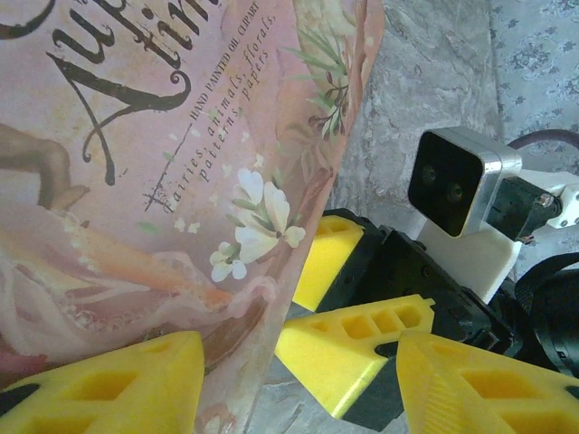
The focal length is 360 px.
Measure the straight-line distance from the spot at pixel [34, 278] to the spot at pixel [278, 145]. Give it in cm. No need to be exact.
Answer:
8 cm.
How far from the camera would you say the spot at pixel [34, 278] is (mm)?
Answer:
70 mm.
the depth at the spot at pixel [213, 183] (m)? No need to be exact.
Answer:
0.10 m.
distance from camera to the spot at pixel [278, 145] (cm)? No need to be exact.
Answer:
12 cm.
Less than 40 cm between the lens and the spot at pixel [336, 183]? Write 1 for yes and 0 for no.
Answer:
1
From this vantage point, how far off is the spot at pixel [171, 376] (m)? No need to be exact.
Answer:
0.07 m.
